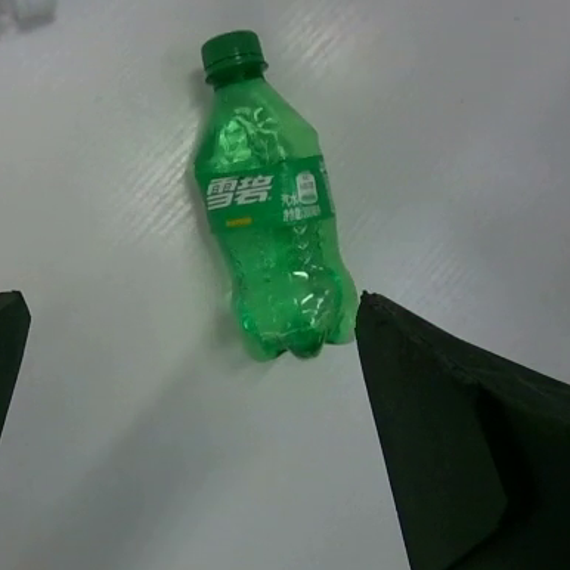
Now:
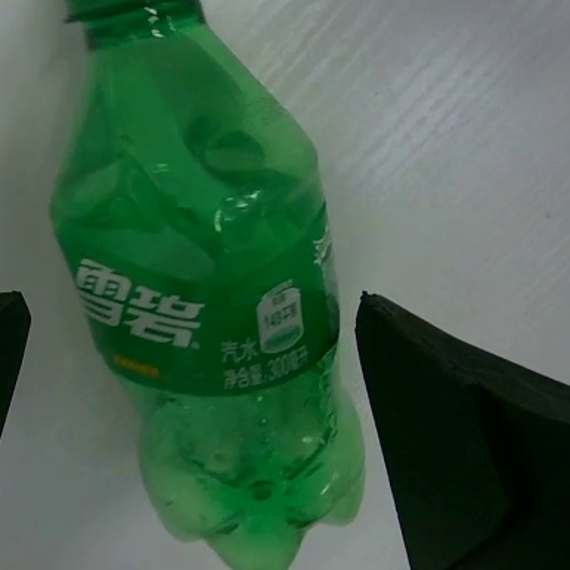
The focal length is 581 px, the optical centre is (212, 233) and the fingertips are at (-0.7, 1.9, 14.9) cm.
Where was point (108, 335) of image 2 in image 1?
[224, 214]
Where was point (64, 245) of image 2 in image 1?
[200, 179]
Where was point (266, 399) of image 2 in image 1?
[303, 233]
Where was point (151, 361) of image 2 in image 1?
[247, 215]
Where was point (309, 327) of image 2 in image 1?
[320, 198]
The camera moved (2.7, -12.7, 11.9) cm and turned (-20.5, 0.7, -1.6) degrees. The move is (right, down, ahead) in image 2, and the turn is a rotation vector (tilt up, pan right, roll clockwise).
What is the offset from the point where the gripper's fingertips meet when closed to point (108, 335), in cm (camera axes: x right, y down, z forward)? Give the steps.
In image 1: (224, 214)
Lens distortion: small
Corrected for the turn = (224, 214) rotated by (20.5, -0.7, 1.6) degrees = (221, -6)
Parallax in y = -6 − 335 = -341 px
Pixels from centre = -6 − 233 = -239 px
Depth = (focal length × move down − pixels from centre × move ahead) ÷ parallax = (581 × (-12.7) − (-239) × 11.9) ÷ (-341) = (-7378.7 − (-2844.1)) ÷ (-341) = -4534.6 ÷ (-341) = 13.3 cm
Right of the camera = (x − centre x) × depth ÷ focal length = (108 − 212) × 13.3 ÷ 581 = -2.4 cm
Down from the camera = (y − centre y) × depth ÷ focal length = (335 − 233) × 13.3 ÷ 581 = 2.3 cm
Offset = (right, down, depth) − fingertips = (-2.4, 2.3, 13.3) − (-0.7, 1.9, 14.9) = (-1.7, 0.4, -1.6) cm
If I closed now, would that point be between the fingertips? yes
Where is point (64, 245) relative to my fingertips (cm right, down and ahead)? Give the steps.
In image 1: (200, 179)
Lens distortion: small
Corrected for the turn = (200, 179) rotated by (20.5, -0.7, 1.6) degrees = (196, -48)
Parallax in y = -48 − 245 = -293 px
Pixels from centre = -48 − 233 = -281 px
Depth = (focal length × move down − pixels from centre × move ahead) ÷ parallax = (581 × (-12.7) − (-281) × 11.9) ÷ (-293) = (-7378.7 − (-3343.9)) ÷ (-293) = -4034.8 ÷ (-293) = 13.8 cm
Right of the camera = (x − centre x) × depth ÷ focal length = (64 − 212) × 13.8 ÷ 581 = -3.5 cm
Down from the camera = (y − centre y) × depth ÷ focal length = (245 − 233) × 13.8 ÷ 581 = 0.3 cm
Offset = (right, down, depth) − fingertips = (-3.5, 0.3, 13.8) − (-0.7, 1.9, 14.9) = (-2.8, -1.6, -1.1) cm
If I closed now, would that point be between the fingertips? no
